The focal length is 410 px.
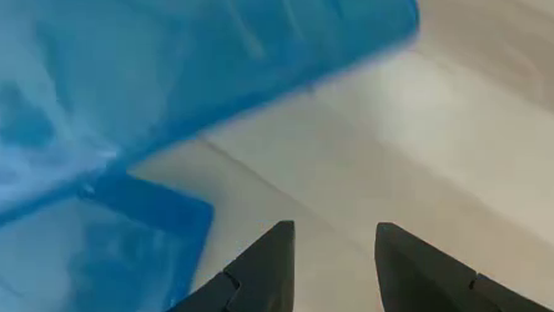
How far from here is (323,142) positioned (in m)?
0.18

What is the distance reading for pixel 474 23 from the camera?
0.562 ft

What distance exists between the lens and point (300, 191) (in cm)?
18.3

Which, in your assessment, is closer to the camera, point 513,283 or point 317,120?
point 513,283

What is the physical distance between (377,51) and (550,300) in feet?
0.40

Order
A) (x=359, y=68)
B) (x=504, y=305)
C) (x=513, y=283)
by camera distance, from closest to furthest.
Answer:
(x=504, y=305) → (x=513, y=283) → (x=359, y=68)

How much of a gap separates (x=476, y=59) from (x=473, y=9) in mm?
23

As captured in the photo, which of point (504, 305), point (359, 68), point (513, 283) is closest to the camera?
point (504, 305)

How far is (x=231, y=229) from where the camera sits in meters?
0.19

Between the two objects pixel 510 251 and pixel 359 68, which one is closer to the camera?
pixel 510 251

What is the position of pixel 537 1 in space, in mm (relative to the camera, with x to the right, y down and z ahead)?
(109, -65, 165)

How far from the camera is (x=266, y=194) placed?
188 mm

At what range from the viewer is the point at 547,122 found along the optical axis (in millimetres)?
157

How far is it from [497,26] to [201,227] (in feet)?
0.52

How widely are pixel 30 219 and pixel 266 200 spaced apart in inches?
5.08

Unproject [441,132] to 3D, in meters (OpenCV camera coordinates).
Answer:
(0.070, -0.010, 0.169)

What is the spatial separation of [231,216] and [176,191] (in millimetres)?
28

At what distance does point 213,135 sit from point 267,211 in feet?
0.15

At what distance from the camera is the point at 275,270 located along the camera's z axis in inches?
2.97

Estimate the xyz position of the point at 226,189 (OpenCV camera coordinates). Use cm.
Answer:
(-2.4, 1.6, 19.4)

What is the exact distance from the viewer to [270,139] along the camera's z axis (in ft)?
0.63

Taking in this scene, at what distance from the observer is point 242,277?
72 millimetres
